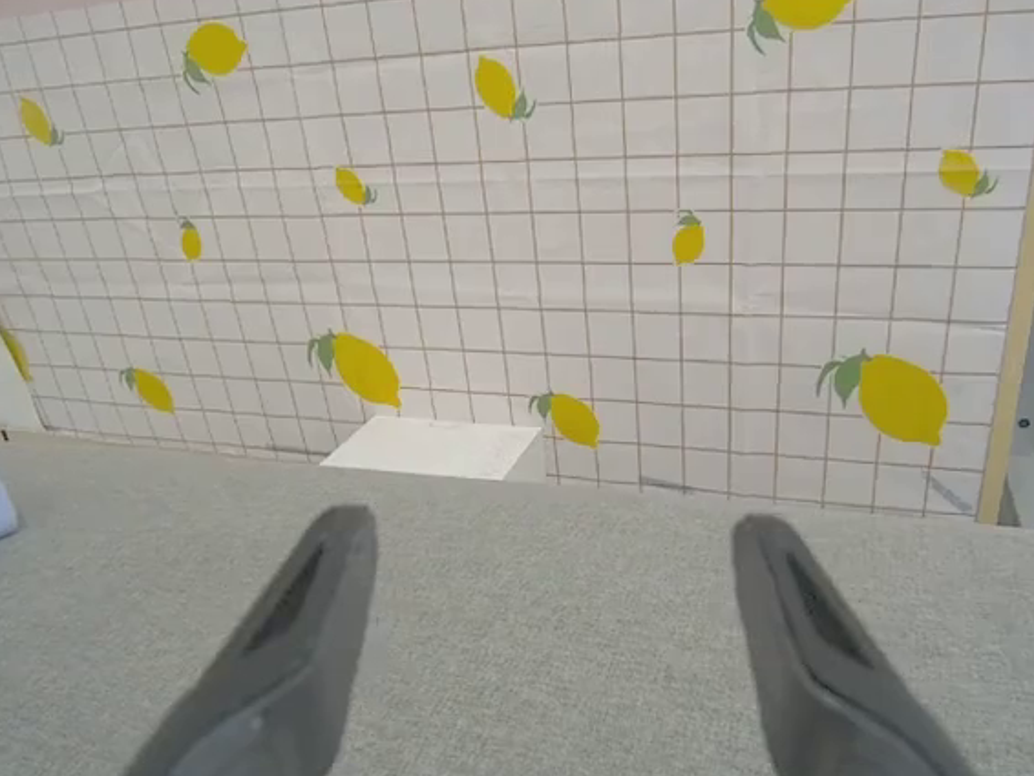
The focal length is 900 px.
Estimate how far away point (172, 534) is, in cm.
44.2
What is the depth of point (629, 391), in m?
0.963
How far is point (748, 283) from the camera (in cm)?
86.4
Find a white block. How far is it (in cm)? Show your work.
Location: (404, 444)
Edges: (346, 440), (542, 456)
Size in the image = √((542 - 346)² + (456 - 440)²) = 197 px
Physical size ≈ 23.5 cm
Depth = focal length · physical size / size in the image = 900 · 23.5 / 197 = 107.4 cm
